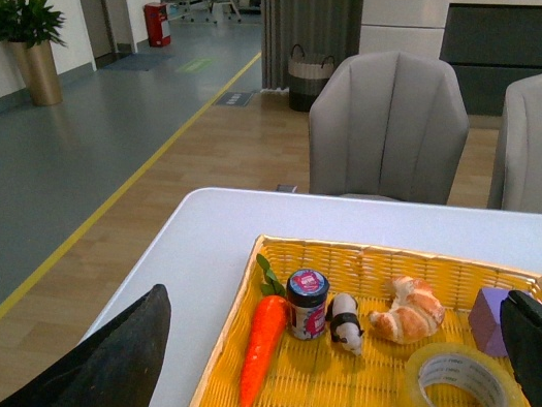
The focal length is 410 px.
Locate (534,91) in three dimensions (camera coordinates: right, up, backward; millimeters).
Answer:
(639, 272, -966)

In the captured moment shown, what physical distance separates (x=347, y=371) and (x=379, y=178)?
806 millimetres

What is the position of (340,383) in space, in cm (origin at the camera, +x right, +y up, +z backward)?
(7.7, -20.1, -44.8)

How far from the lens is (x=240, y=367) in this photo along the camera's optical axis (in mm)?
448

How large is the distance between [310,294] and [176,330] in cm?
19.7

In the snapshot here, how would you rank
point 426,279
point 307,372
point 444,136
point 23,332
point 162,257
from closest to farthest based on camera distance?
1. point 307,372
2. point 426,279
3. point 162,257
4. point 444,136
5. point 23,332

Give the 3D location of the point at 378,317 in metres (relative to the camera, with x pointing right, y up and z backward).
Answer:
(0.130, -0.138, -0.487)

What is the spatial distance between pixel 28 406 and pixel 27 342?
1679 mm

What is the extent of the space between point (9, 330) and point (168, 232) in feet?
3.79

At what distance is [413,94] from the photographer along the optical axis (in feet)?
3.46

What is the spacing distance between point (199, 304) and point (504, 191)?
80.5cm

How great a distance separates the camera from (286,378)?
17.99 inches

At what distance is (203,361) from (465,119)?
33.88 inches

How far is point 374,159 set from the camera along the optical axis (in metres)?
1.16

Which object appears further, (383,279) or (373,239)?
(373,239)

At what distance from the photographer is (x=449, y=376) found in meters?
0.43

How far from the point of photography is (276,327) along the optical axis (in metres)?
0.48

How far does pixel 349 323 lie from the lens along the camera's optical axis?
18.37 inches

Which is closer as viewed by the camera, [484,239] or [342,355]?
[342,355]

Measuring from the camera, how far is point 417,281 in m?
0.52

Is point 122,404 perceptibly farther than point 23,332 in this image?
No

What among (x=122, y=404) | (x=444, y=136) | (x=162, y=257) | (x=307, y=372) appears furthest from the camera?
(x=444, y=136)

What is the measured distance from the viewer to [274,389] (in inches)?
17.48
